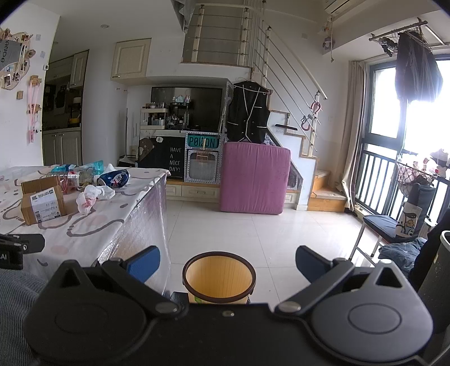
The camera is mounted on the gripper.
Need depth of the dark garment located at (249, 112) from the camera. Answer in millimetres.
It's roughly 2090 mm from the lens.
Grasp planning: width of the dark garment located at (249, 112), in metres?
I'd estimate 0.429 m.
